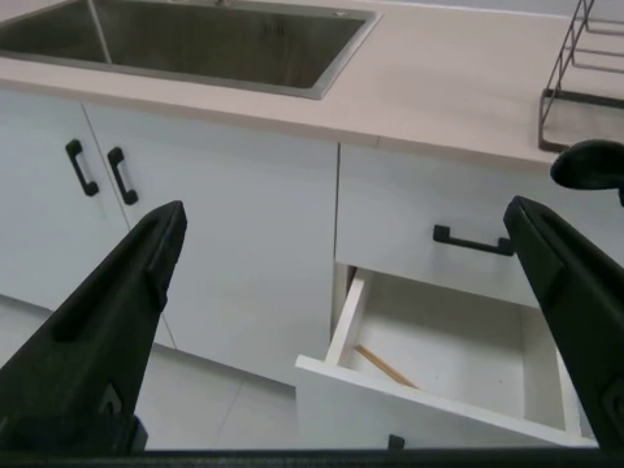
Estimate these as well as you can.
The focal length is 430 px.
(1) Which is further off, the spot at (77,216) or the spot at (489,85)? Tell me briefly.
Solution: The spot at (77,216) is more distant.
(2) Estimate, in the real 3D scene, the distance from the spot at (77,216) to the open drawer located at (424,410). (in millimetres) Tell me briefly.
Solution: Close to 686 mm.
(3) For the log: distance between the spot at (310,148) and the spot at (371,26), in millimetres? Tell me briefly.
Solution: I get 400 mm.
(4) how much further is the spot at (371,26) than the spot at (310,148) from the cam
(in millimetres) Tell me briefly.
Solution: It's 259 mm farther away.
(5) Please determine whether the spot at (495,24) is closer to the camera than the spot at (453,129).
Solution: no
